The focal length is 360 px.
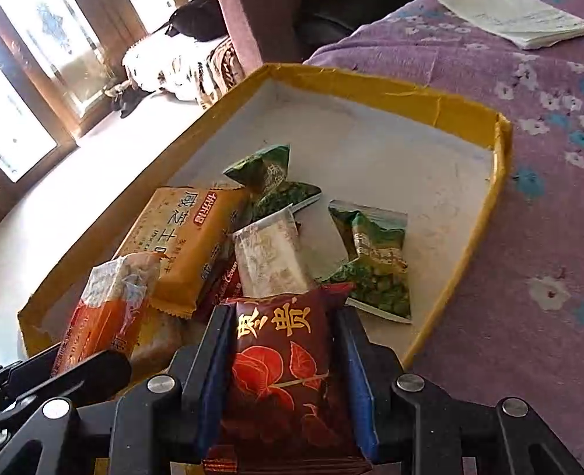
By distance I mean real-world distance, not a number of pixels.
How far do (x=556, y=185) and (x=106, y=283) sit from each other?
28.4cm

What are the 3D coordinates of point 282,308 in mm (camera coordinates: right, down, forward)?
(-3, 23, 113)

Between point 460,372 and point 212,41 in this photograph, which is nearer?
point 460,372

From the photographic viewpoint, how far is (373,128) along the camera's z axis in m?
0.270

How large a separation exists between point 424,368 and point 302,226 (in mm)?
119

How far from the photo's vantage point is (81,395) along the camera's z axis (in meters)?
0.110

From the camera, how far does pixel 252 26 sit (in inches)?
45.28

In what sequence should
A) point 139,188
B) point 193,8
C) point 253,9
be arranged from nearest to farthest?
point 139,188, point 253,9, point 193,8

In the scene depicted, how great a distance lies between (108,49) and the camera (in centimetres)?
243.9

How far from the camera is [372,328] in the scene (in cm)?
18.5

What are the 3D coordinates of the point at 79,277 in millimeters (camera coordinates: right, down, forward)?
(-168, 33, 247)

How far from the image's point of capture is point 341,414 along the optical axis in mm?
89

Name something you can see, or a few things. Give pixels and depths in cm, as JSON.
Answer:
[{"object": "dark red snack packet", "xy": [282, 383], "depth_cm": 9.5}]

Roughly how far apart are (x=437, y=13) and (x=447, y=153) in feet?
0.959

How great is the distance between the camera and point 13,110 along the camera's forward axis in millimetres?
2016

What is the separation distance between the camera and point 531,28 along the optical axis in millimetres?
305

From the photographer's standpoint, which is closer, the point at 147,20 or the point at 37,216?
the point at 37,216

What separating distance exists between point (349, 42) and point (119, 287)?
35.5cm
